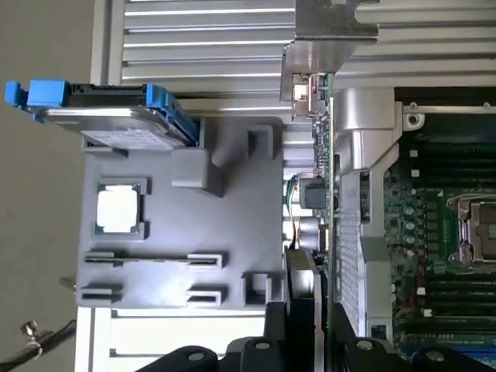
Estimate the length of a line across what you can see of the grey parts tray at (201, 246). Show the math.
Real size ≈ 21.4 cm
Opposite edges: (82, 213), (281, 213)
Apparent size = 281 - 82 = 199 px
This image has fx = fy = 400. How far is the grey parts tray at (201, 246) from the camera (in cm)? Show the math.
Distance from the camera = focal length × real size / apparent size = 400 × 21.4 / 199 = 43.0 cm
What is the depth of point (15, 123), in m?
1.341
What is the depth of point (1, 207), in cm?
130.6
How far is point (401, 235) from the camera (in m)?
0.402
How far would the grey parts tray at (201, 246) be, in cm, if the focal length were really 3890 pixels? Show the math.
Distance from the camera = focal length × real size / apparent size = 3890 × 21.4 / 199 = 418.3 cm
